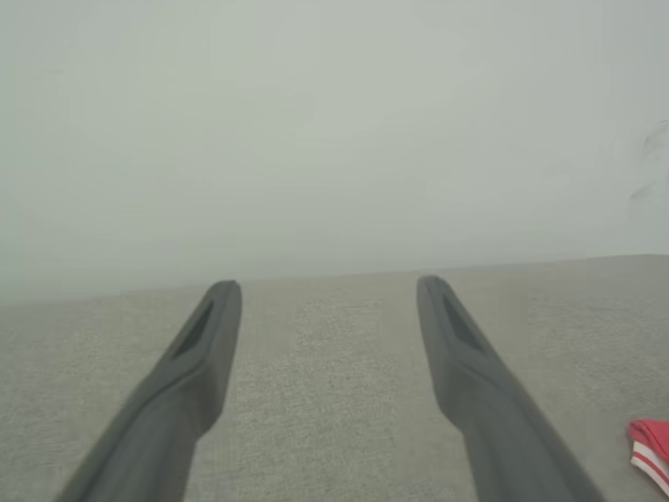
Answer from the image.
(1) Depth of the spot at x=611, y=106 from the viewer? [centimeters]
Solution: 63.6 centimeters
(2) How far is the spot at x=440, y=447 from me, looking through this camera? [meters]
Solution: 0.252 meters
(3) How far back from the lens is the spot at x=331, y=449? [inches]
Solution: 9.8 inches
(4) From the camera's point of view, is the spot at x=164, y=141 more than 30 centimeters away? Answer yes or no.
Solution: Yes
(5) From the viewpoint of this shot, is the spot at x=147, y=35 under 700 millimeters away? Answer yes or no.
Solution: Yes
